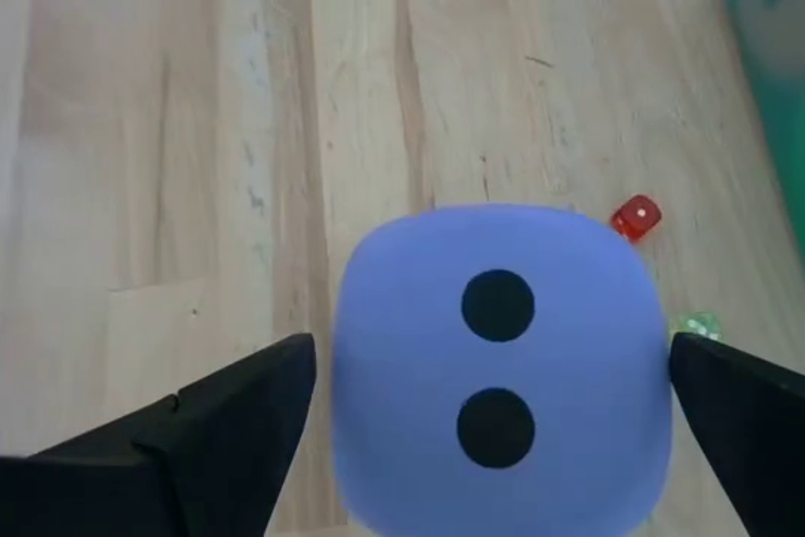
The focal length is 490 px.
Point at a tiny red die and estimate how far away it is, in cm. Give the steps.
Position in the image: (637, 217)
Edges: (623, 204), (649, 231)
Apparent size = √((649 - 623)² + (231 - 204)²) = 37 px
True size ≈ 1.4 cm
Depth = focal length · true size / apparent size = 490 · 1.4 / 37 = 18.5 cm
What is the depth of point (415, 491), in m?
0.095
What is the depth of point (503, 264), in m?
0.104
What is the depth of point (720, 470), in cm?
9.0
